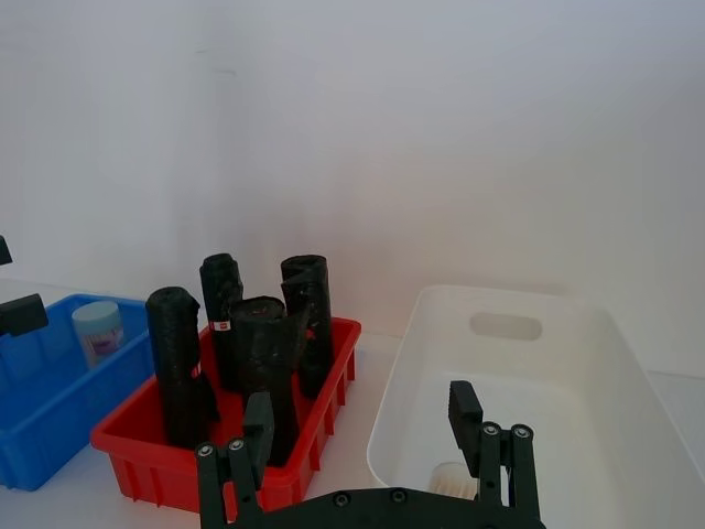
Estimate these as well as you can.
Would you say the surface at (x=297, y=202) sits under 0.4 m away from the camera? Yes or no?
No.

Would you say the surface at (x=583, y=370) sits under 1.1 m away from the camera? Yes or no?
Yes.

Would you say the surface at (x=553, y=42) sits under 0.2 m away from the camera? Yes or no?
No.

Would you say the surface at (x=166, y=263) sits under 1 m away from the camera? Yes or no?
Yes.

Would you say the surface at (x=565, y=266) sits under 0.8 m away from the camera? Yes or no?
Yes.

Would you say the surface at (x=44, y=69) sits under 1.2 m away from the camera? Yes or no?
Yes.

